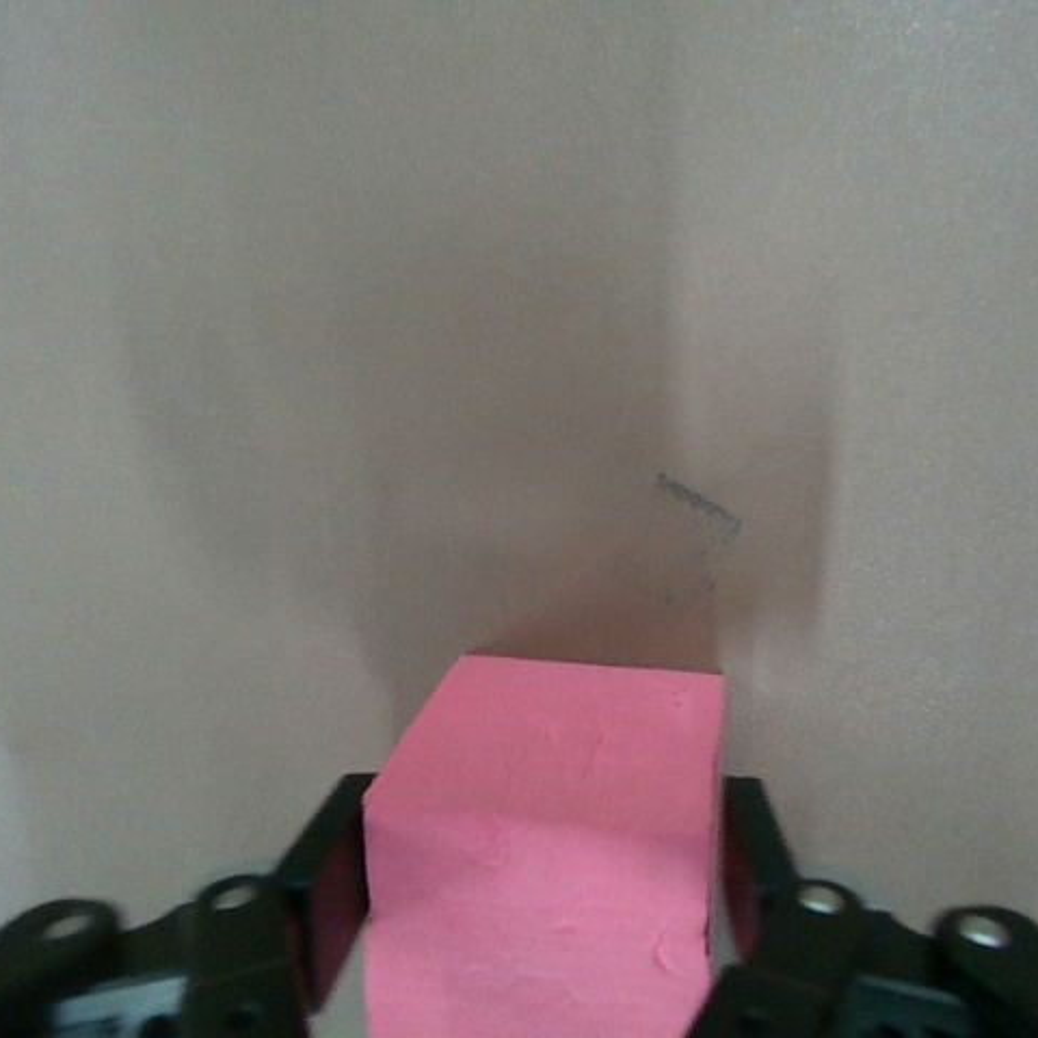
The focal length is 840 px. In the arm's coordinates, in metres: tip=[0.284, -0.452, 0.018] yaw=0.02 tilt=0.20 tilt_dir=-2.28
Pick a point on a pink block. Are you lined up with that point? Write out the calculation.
Pink block: pixel (541, 812)
Going straight down, the gripper lands at: (551, 845)
Error right in the image ≈ 0.005 m
Error up in the image ≈ 0.025 m
Image right, in the arm's axes = (cos(yaw), sin(yaw)) = (cos(0.02), sin(0.02)) = (1.000, 0.020)
Image up, in the arm's axes = (-sin(yaw), cos(yaw)) = (-0.020, 1.000)
Move = error right × image right + error up × image up = 0.005 × (1.000, 0.020) + 0.025 × (-0.020, 1.000) = (0.005, 0.025) m
Target = tip + move = (0.284, -0.452) + (0.005, 0.025) = (0.289, -0.427) m
Distance to move = √(0.005² + 0.025²) = 0.025 m
Lined up (within 0.02 m)? 0.025 ≥ 0.02, so no
